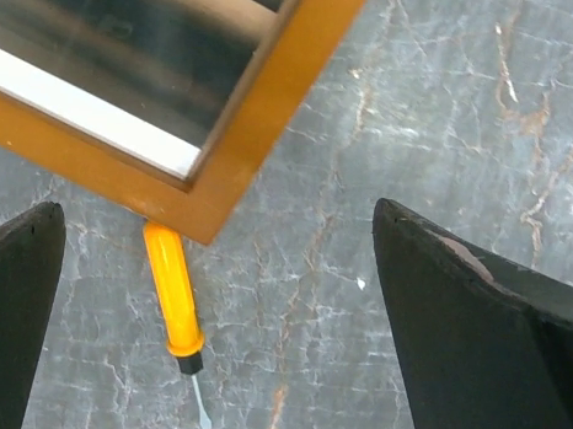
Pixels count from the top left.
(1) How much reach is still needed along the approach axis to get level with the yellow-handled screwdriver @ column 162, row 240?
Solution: 0.040 m
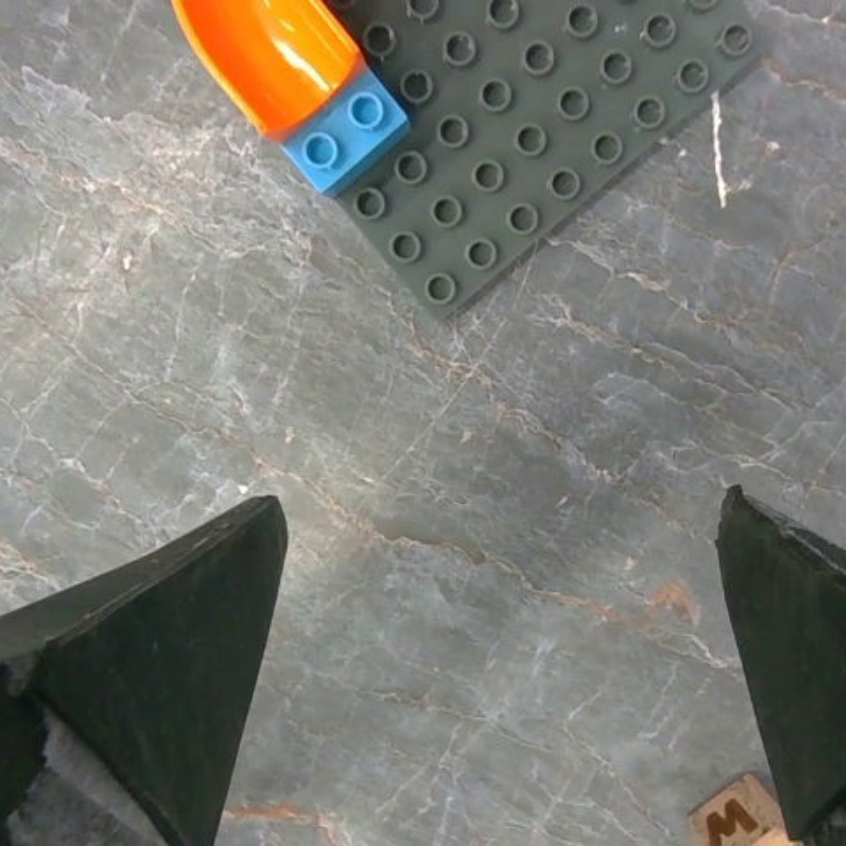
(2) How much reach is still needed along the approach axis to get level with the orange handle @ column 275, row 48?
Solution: 0.108 m
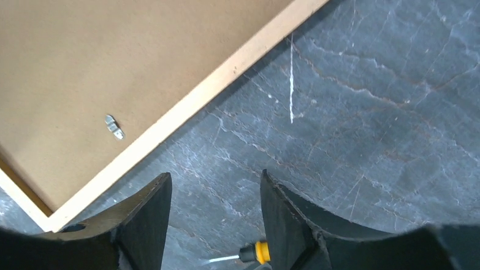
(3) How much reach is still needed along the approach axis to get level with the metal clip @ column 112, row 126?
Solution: 0.075 m
